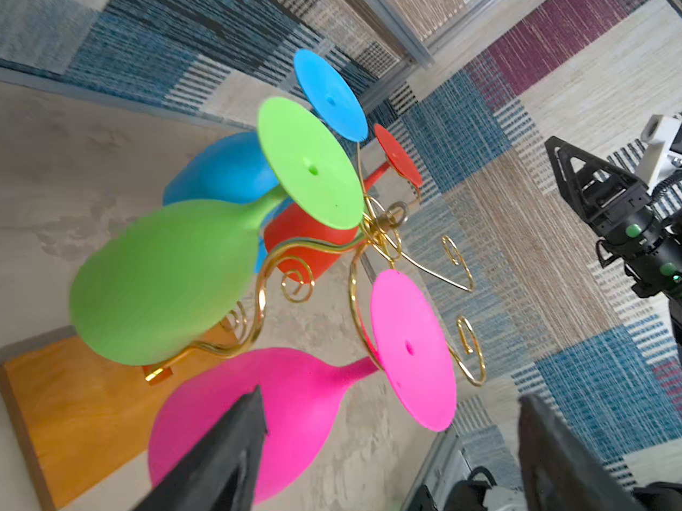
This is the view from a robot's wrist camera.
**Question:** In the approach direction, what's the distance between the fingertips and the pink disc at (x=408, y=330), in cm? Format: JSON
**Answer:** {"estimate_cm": 8.4}

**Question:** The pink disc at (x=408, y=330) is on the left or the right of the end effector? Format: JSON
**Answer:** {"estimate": "right"}

